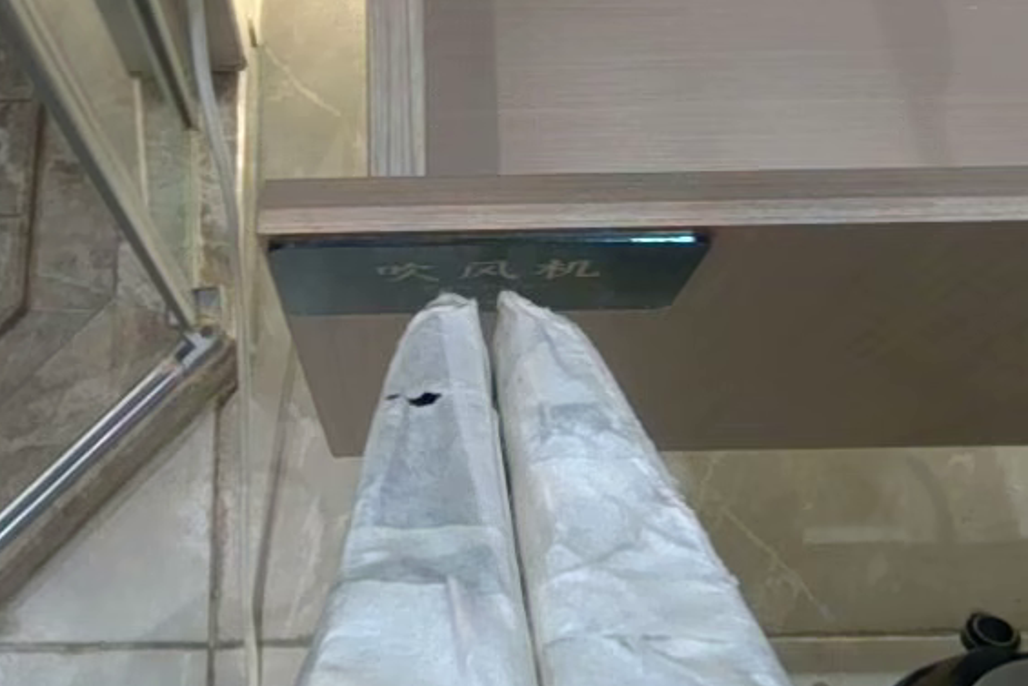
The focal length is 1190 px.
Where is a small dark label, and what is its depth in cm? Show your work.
Location: (490, 268)
Opposite edges: (276, 278), (696, 268)
Size in the image = √((696 - 276)² + (278 - 268)²) = 420 px
Actual size ≈ 9.7 cm
Depth = focal length × actual size / size in the image = 1190 × 9.7 / 420 = 27.5 cm
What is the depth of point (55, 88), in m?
0.361
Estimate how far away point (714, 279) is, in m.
0.282
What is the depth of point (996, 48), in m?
0.464
